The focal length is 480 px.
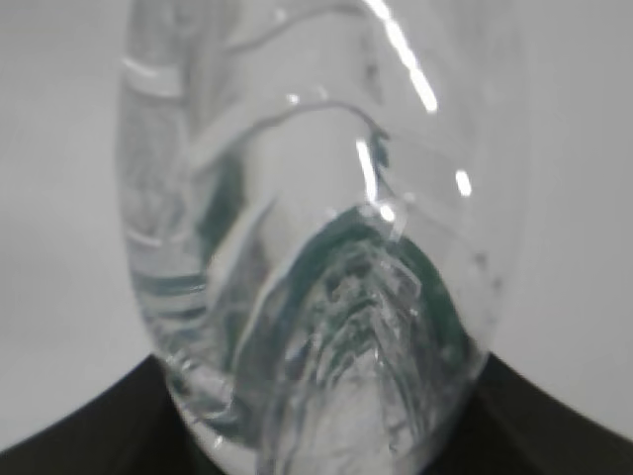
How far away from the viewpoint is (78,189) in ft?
1.242

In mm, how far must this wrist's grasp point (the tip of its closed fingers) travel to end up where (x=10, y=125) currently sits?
297

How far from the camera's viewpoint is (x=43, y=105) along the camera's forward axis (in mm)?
341

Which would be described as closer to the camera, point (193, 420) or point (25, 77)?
point (193, 420)

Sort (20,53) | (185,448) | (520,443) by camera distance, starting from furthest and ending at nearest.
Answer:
(20,53) > (185,448) > (520,443)

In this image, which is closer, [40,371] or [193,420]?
[193,420]

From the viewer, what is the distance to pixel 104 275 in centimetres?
41.3

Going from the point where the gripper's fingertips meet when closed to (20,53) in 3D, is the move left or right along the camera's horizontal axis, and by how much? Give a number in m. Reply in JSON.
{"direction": "left", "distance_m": 0.194}

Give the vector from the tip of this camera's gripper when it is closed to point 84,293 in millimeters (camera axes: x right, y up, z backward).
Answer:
(-190, -35, -278)

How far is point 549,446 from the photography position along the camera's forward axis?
0.210 ft

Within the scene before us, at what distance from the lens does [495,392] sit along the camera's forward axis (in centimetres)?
8.0

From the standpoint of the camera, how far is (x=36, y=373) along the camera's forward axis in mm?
371

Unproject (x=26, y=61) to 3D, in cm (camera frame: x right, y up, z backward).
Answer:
(-19.4, 10.5, -32.4)

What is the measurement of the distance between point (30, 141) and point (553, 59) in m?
0.369

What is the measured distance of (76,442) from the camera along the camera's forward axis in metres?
0.066

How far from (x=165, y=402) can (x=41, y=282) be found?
337 mm

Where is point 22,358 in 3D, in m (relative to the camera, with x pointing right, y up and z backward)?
(-0.217, -0.102, -0.357)

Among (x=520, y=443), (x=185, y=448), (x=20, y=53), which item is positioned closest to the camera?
(x=520, y=443)

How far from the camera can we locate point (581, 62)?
33.8cm

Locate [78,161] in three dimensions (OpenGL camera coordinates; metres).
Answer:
(-0.184, 0.044, -0.374)

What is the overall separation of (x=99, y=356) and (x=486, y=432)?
419 mm

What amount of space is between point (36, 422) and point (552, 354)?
38.5 centimetres

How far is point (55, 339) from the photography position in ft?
1.252

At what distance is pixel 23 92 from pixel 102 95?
0.064 meters

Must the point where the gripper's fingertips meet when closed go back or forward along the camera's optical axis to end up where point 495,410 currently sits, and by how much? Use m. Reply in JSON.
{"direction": "back", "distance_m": 0.047}

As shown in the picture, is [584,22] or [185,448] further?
[584,22]

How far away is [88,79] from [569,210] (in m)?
0.364
